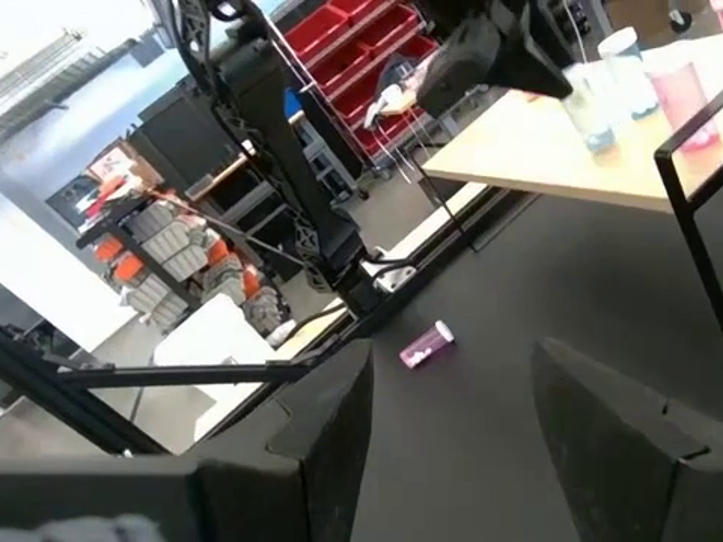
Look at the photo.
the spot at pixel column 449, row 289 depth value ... 66cm
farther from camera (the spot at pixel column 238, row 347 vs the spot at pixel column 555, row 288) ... the spot at pixel column 238, row 347
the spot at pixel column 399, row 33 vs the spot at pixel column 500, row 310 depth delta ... 360cm
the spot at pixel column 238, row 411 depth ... 73cm
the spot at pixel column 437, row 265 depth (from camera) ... 71cm
